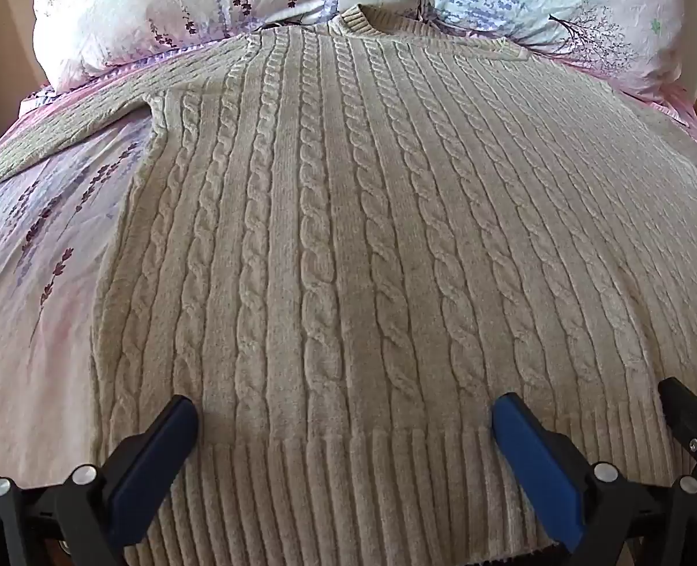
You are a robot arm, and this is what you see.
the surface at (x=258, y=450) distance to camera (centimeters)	10.0
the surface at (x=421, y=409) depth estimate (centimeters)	10.7
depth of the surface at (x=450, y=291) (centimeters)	13.5
